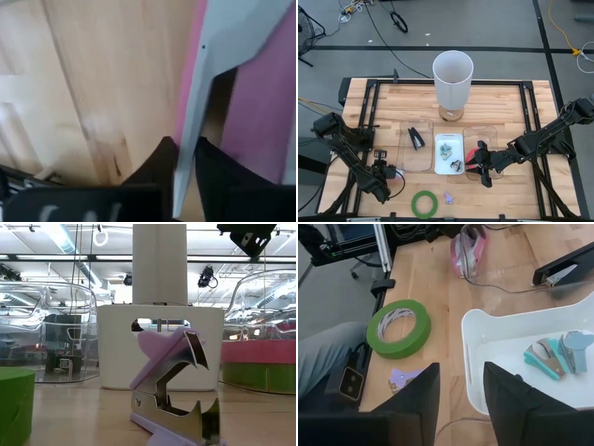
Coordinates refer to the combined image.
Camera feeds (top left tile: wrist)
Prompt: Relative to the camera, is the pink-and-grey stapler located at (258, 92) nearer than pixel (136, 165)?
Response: Yes

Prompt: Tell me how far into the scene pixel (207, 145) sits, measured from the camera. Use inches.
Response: 3.6 inches

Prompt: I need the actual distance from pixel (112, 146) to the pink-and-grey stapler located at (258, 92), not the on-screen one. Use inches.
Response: 4.8 inches

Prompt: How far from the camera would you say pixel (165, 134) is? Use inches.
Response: 5.7 inches

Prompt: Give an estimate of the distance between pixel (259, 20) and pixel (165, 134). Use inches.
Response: 3.6 inches

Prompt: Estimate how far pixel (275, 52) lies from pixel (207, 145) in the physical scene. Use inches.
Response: 2.2 inches

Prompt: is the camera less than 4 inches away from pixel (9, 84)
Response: No

